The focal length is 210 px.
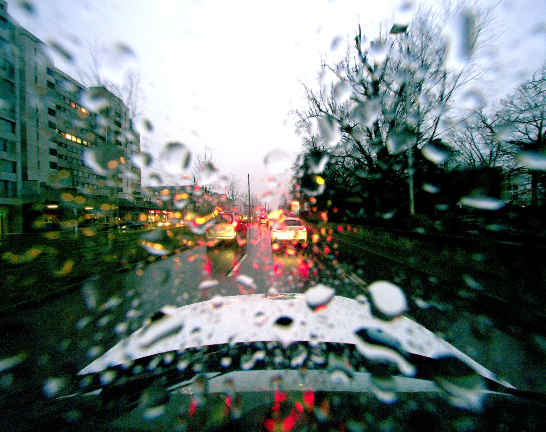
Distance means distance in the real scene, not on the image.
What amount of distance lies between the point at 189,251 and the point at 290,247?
4.94 m

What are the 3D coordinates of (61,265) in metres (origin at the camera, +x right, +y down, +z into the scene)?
(-6.18, 1.44, 6.16)

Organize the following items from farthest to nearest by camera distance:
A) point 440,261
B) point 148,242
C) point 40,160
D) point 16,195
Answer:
point 40,160 → point 16,195 → point 148,242 → point 440,261

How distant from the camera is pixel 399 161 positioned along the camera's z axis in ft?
38.4

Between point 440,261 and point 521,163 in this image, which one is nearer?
point 440,261

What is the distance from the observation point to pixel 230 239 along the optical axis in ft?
34.8

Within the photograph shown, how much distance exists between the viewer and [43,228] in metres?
34.2

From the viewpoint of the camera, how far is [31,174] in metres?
40.1

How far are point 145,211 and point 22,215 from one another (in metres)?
28.7

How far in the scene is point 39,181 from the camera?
38.6 metres

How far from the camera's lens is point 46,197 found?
1240 inches

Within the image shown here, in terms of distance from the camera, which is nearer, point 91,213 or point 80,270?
point 80,270

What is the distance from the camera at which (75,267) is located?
236 inches

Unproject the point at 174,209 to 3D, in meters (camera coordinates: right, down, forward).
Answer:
(-35.26, -2.19, 74.47)

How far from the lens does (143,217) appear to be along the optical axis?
56836 millimetres

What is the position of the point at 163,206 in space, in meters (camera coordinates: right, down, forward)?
(-30.46, -2.59, 58.16)

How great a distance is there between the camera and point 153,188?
1099 inches

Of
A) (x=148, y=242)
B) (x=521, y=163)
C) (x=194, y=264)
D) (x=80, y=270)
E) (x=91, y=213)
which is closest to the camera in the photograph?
(x=80, y=270)

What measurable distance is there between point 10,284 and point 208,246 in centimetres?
648

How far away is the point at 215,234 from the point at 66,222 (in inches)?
1738

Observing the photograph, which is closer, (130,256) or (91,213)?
(130,256)

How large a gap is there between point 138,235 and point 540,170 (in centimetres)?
2270

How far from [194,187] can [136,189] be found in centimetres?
6985
